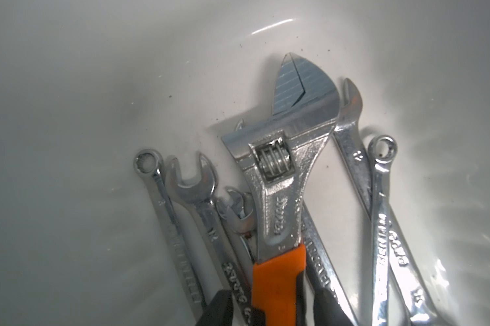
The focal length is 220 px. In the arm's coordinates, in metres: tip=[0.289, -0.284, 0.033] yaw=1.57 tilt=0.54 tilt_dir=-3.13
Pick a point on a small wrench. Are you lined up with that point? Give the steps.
Small wrench: pixel (151, 173)
Where the gripper would land: (272, 291)
Offset right in the image ≈ -0.063 m
Offset up in the image ≈ 0.049 m
Image right, in the arm's axes = (cos(yaw), sin(yaw)) = (cos(1.57), sin(1.57)) = (0.001, 1.000)
Image up, in the arm's axes = (-sin(yaw), cos(yaw)) = (-1.000, 0.001)
Move = offset right * image right + offset up * image up = -0.063 * (0.001, 1.000) + 0.049 * (-1.000, 0.001) = (-0.049, -0.063) m
Goal = tip + move = (0.289, -0.284) + (-0.049, -0.063) = (0.240, -0.347) m
Length of the move = sqrt((-0.049)^2 + (-0.063)^2) = 0.080 m
Lined up (within 0.02 m)? 0.080 >= 0.02, so no
